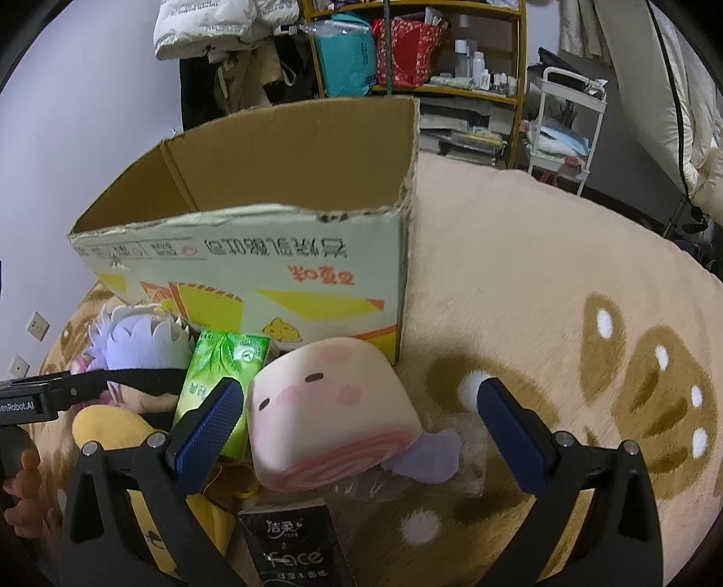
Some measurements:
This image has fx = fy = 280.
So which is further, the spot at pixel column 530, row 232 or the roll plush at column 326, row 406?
spot at pixel column 530, row 232
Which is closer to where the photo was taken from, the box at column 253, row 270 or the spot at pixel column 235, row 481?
box at column 253, row 270
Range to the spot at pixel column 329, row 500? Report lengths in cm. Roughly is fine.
12
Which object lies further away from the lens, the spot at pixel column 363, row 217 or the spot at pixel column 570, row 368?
spot at pixel column 570, row 368
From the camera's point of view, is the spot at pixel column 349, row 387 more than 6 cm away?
Yes
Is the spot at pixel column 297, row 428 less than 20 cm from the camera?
Yes
